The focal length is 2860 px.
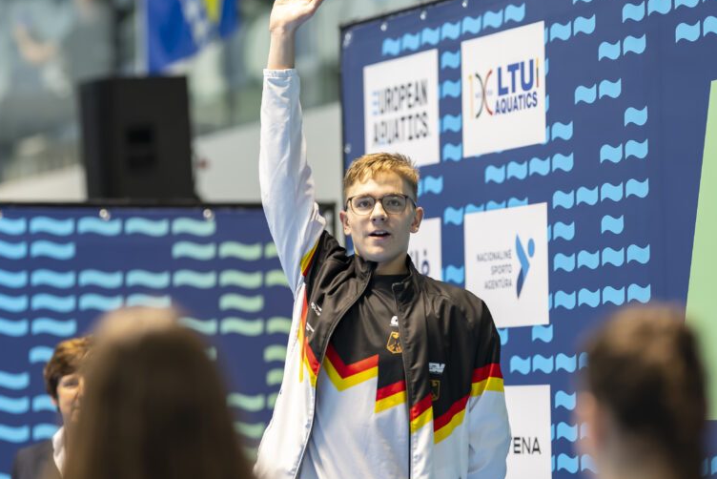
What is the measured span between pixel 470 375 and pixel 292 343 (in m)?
0.49

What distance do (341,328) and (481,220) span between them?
7.27 feet

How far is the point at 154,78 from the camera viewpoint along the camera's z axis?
15.1m

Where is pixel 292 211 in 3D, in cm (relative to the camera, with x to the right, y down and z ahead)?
(-17, -7, 720)

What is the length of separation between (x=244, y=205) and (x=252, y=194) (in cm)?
660

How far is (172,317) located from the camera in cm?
314

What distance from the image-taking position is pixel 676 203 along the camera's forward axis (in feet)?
25.4

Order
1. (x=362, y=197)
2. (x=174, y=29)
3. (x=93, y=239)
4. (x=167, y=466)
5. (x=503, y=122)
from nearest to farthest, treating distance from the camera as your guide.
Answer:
(x=167, y=466), (x=362, y=197), (x=503, y=122), (x=93, y=239), (x=174, y=29)

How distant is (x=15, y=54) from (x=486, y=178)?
15.8m

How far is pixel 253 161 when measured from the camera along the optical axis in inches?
735

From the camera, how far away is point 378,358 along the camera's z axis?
689 centimetres

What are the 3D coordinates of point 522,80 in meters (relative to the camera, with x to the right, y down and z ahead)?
(0.51, -0.49, 8.84)

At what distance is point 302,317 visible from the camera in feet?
23.6

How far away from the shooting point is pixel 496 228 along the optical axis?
9.06m

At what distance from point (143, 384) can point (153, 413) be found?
34mm

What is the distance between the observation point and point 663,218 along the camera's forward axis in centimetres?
781

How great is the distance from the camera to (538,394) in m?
8.70

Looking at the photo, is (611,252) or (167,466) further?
(611,252)

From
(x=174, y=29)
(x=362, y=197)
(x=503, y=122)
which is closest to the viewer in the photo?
(x=362, y=197)

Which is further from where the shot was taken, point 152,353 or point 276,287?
point 276,287

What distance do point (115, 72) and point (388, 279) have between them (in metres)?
15.1

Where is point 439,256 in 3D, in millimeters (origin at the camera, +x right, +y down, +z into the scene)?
(268, 55, 9491)

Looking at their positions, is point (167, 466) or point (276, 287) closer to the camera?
point (167, 466)
